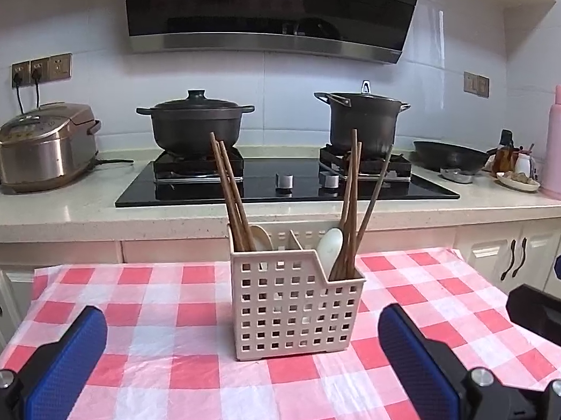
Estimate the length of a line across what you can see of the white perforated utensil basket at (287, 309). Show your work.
Real span ≈ 15.8 cm
Edges: (295, 222), (300, 353)
Span in pixels = √((300 - 295)² + (353 - 222)²) = 131 px
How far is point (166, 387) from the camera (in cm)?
32.3
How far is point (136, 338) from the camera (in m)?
0.400
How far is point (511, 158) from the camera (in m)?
0.924
